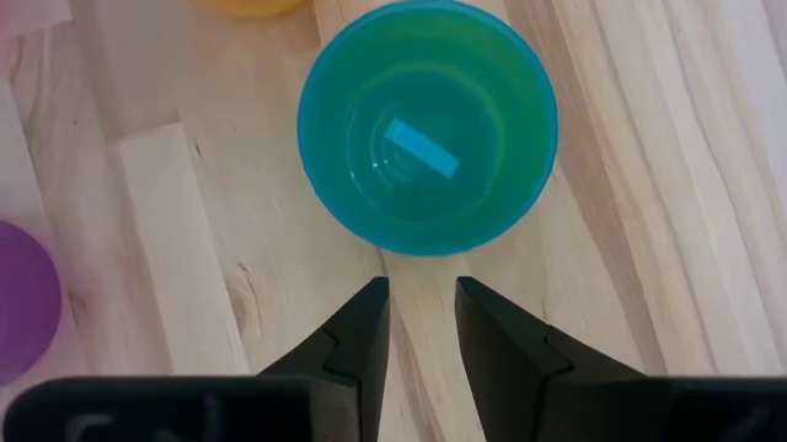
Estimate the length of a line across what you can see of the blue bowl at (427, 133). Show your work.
Physical size ≈ 11.9 cm
Edge pixels: (298, 128), (558, 128)
Size in the image = 558 - 298 = 260 px
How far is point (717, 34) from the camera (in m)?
0.23
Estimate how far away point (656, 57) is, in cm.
23.3
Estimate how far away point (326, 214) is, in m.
0.23
